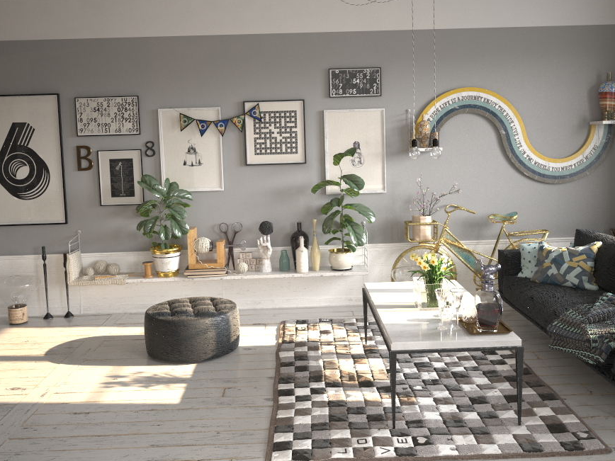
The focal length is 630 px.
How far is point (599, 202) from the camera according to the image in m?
6.08

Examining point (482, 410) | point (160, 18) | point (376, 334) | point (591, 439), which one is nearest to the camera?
point (591, 439)

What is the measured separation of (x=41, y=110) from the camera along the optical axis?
5.85 meters

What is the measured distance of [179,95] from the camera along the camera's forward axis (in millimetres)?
5867

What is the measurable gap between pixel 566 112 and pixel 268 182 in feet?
9.62

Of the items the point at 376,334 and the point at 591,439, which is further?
the point at 376,334

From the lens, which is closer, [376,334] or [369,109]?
[376,334]

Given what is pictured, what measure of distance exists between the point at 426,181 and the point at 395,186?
12.0 inches

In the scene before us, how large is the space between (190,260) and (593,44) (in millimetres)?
4319

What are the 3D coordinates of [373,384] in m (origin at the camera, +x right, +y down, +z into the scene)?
(0.43, 1.00, 4.14)

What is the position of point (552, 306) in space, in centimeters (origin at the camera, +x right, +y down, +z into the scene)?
(176, 55, 453)

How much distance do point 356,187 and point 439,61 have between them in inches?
58.1

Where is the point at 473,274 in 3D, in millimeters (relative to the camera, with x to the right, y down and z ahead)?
(1626, 427, 6158)

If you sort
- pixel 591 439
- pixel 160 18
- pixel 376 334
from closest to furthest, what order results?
pixel 591 439, pixel 376 334, pixel 160 18

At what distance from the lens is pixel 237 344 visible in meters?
4.94

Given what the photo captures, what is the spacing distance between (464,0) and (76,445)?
488 cm

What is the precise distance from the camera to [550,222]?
6097mm

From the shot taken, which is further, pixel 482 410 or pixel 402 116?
pixel 402 116

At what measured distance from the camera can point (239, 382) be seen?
14.1ft

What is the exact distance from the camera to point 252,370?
450 centimetres

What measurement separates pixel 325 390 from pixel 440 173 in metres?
2.76

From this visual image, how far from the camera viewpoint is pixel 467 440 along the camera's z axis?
3346mm

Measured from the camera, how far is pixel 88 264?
6.09 meters
